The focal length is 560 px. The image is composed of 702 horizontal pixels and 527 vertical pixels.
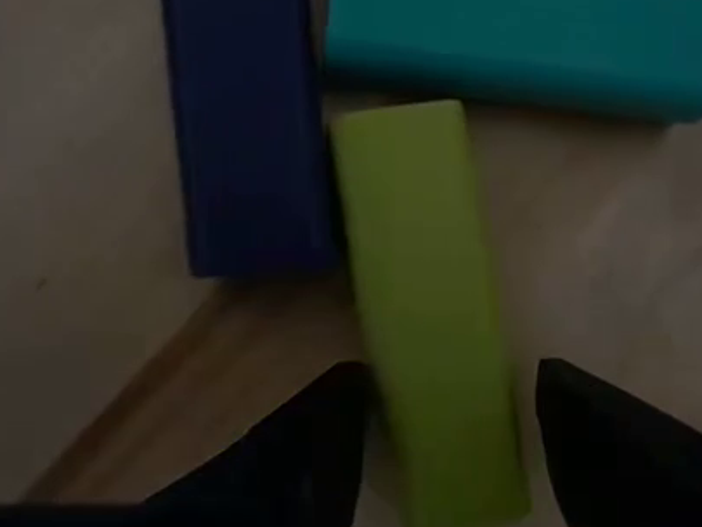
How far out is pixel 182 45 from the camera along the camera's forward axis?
0.091 m

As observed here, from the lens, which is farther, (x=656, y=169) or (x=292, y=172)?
(x=656, y=169)

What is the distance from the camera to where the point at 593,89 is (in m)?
0.101

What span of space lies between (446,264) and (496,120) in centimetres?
3.5

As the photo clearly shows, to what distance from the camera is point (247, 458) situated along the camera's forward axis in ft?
0.219

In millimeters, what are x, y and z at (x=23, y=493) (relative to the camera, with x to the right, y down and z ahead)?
(-59, 41, 104)

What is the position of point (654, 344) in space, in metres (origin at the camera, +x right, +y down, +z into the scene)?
(0.065, 0.017, 0.115)

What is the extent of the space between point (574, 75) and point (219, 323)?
79 millimetres

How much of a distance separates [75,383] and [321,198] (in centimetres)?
5.6

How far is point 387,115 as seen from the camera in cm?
9.6

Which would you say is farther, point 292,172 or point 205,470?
point 292,172

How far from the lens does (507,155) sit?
0.112 meters

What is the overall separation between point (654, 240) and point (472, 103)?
49 mm

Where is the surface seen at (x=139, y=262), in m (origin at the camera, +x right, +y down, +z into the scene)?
(-0.038, 0.000, 0.106)

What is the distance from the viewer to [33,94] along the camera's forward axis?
105 mm

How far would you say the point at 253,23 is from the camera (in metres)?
0.093

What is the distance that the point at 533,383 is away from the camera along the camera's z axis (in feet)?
0.368

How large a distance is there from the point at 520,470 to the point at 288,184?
0.065 m

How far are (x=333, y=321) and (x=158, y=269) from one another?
0.110 feet

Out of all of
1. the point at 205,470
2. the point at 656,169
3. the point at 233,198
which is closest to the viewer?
the point at 205,470

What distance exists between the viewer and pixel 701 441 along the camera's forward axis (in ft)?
0.217

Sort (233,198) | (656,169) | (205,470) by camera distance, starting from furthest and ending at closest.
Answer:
(656,169) → (233,198) → (205,470)

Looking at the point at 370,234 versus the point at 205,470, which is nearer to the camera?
the point at 205,470
